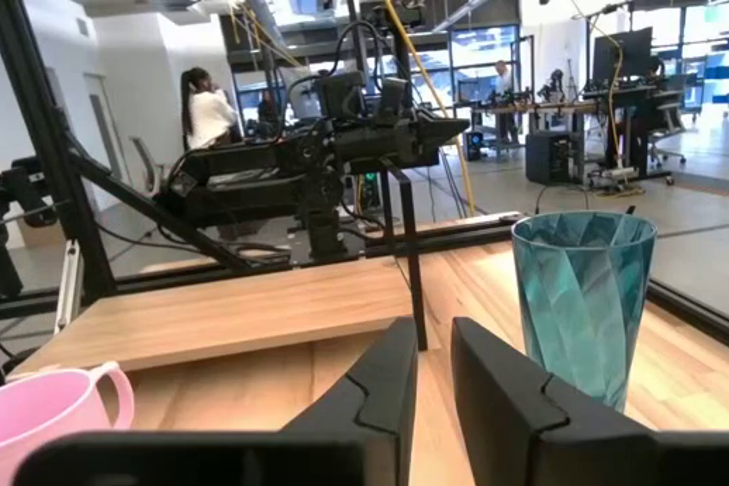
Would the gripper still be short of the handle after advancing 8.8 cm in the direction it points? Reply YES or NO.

YES

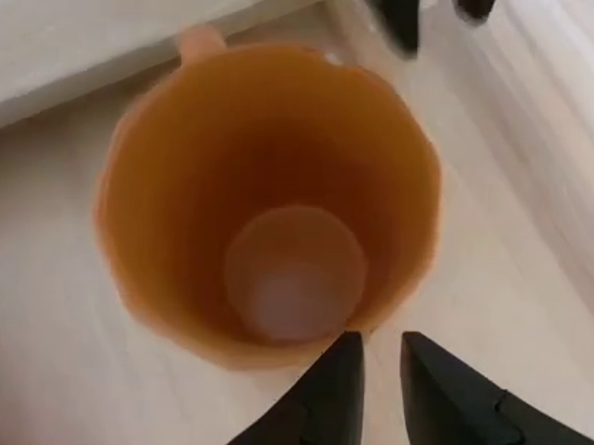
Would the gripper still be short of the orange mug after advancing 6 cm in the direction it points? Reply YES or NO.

YES

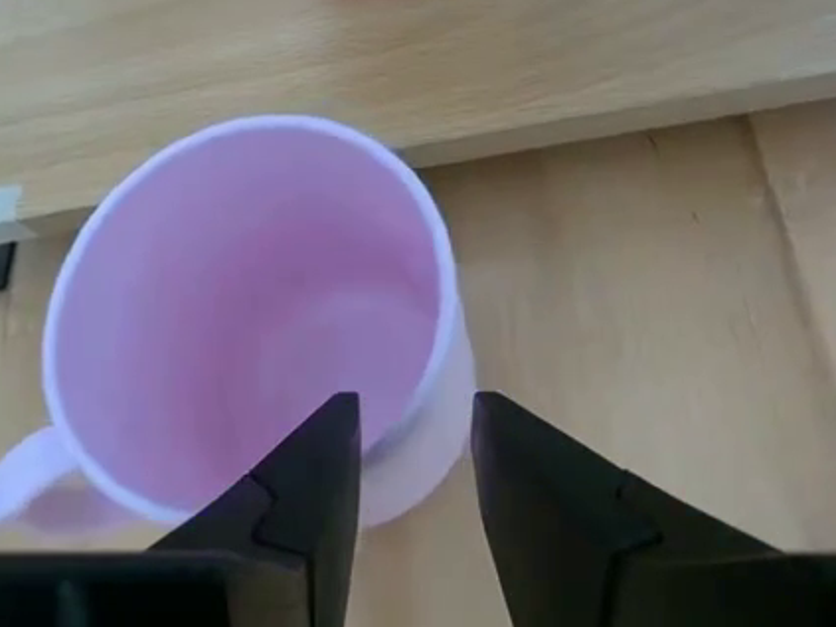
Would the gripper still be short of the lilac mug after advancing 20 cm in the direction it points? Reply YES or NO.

NO

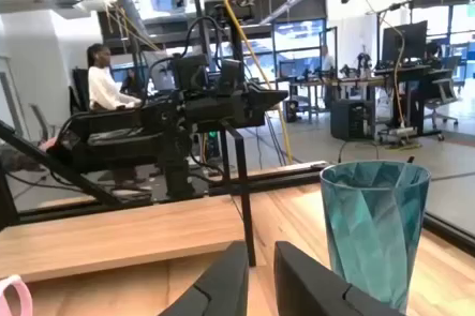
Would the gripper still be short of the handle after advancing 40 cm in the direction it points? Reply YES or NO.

NO

